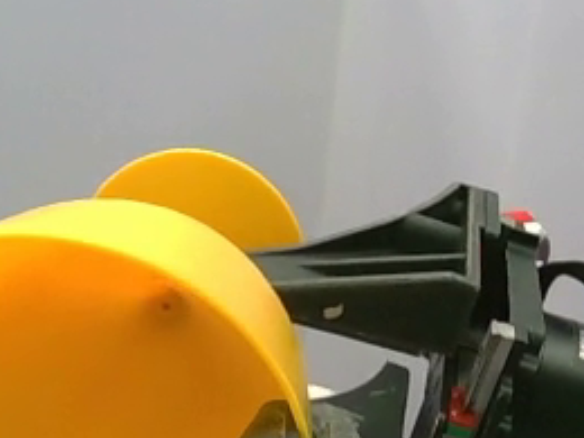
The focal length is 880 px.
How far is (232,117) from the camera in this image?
0.93 metres

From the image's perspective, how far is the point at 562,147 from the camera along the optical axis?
2.694 ft

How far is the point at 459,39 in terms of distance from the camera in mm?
886

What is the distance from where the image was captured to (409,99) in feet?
3.09

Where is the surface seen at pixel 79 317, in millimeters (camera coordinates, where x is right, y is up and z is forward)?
(-39, -18, 163)

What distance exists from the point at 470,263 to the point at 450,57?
69.3 cm

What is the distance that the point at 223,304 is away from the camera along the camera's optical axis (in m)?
0.12

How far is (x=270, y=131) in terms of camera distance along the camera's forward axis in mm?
970

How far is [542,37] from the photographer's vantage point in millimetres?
823

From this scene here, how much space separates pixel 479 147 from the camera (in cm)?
88.7

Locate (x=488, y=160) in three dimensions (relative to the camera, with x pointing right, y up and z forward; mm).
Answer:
(195, 57, 880)

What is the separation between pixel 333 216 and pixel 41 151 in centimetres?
38.1

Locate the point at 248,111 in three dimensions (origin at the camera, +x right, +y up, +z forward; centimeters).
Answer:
(-4.5, 11.0, 93.9)

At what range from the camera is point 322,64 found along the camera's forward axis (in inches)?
39.32
